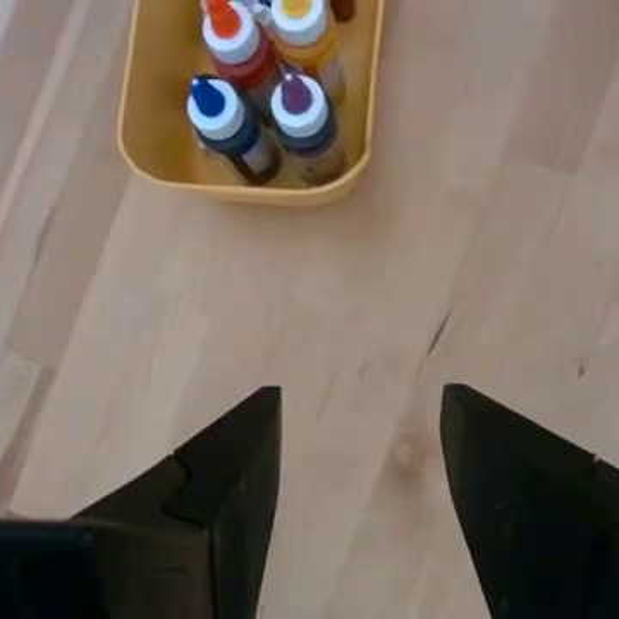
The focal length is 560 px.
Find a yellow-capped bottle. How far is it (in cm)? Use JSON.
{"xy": [310, 35], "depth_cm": 29.1}
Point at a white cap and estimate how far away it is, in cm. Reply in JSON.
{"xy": [232, 50], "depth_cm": 29.2}
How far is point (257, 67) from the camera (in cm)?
30.3
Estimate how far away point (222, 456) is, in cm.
8.0
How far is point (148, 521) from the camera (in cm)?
5.9
